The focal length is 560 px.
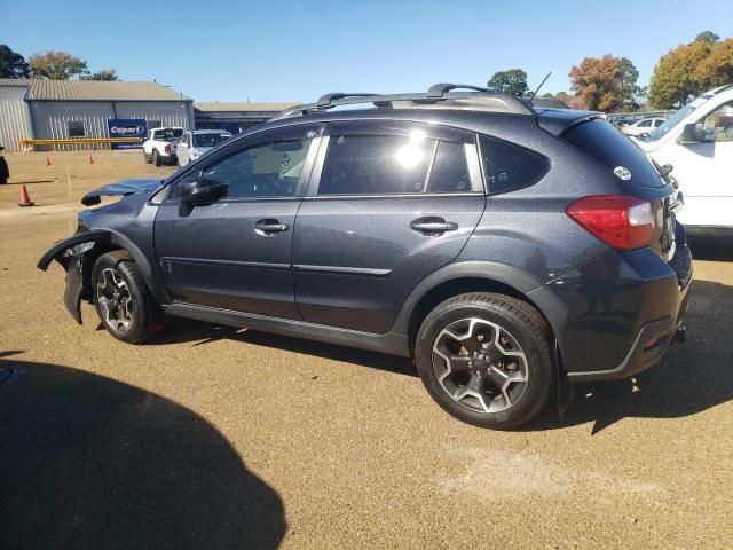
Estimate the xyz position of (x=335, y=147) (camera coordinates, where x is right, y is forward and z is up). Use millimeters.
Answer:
(-199, 3547, 806)

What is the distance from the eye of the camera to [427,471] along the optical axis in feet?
9.01

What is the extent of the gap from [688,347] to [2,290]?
21.7 feet

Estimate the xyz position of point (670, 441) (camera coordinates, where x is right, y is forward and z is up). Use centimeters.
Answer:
(158, 291, -86)

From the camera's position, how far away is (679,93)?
207ft

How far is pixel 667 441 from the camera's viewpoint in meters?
2.91

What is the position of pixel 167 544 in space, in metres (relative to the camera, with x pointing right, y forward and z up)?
(-0.81, 2.29, -1.10)

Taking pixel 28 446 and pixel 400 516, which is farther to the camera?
pixel 28 446

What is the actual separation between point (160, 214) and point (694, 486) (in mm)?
3705

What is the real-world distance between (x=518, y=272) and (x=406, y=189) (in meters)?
0.82

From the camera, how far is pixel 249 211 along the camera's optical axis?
148 inches

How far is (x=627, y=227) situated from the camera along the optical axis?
2729 millimetres

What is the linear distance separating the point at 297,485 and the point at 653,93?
76.1 m

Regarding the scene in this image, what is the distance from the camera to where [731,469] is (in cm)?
266

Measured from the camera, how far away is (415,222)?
122 inches

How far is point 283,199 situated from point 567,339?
193 centimetres

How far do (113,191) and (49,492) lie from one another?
318 centimetres

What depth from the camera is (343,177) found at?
11.4 feet

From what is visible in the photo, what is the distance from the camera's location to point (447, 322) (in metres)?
3.09

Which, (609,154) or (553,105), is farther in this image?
(553,105)

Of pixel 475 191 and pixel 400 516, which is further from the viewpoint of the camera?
pixel 475 191

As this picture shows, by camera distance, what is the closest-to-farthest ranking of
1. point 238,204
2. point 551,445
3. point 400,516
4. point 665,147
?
point 400,516
point 551,445
point 238,204
point 665,147

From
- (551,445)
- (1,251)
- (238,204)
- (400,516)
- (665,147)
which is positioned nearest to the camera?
(400,516)
